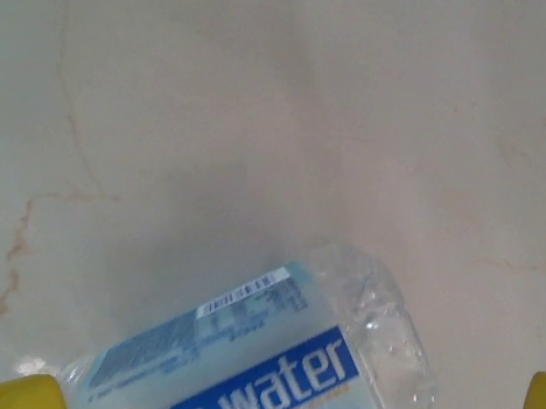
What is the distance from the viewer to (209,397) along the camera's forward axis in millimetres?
122

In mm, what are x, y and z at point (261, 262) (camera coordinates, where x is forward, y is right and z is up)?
(179, -4, -23)

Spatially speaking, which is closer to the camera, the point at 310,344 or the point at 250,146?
the point at 310,344

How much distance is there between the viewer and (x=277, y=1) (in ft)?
0.58

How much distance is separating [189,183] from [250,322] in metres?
0.07

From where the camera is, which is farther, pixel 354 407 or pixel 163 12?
pixel 163 12

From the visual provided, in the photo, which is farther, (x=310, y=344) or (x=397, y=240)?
(x=397, y=240)

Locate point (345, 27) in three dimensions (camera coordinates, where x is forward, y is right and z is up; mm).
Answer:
(180, 28, 69)

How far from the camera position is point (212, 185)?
0.575 feet

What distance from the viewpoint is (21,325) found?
0.17 meters

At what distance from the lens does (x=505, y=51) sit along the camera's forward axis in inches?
7.47

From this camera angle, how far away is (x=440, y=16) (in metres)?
0.18

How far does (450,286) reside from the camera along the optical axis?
0.19 meters

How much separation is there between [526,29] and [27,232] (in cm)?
21.3

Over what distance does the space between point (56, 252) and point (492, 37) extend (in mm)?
191

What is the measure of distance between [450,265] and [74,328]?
0.498 feet

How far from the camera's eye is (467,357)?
19.2 cm
